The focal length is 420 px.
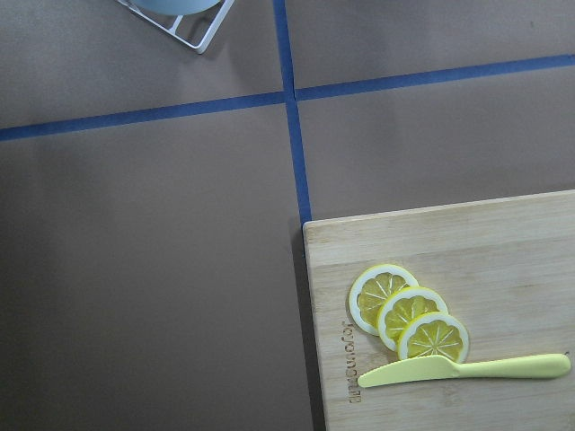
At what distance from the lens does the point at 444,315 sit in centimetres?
34.1

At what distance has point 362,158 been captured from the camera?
0.36 meters

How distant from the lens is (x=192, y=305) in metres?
0.36

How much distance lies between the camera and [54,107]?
0.35m

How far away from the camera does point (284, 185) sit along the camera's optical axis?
359 millimetres

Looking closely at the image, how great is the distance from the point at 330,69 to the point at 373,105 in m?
0.05

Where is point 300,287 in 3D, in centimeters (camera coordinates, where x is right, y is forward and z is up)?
(1.1, 36.3, -6.1)

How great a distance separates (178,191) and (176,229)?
1.28 inches

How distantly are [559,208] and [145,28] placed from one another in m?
0.38

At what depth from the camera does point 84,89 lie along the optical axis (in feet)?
1.16

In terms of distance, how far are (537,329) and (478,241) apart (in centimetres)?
9.2

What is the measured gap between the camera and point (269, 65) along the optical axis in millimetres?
353

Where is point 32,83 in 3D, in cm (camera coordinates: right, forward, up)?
(-21.7, 35.4, 11.4)

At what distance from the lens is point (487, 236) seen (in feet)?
1.14

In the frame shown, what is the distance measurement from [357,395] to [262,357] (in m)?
0.09

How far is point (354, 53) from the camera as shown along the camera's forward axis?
0.35 m

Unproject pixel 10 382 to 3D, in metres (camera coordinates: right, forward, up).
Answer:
(-0.246, 0.368, -0.146)

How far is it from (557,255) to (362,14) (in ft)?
0.85
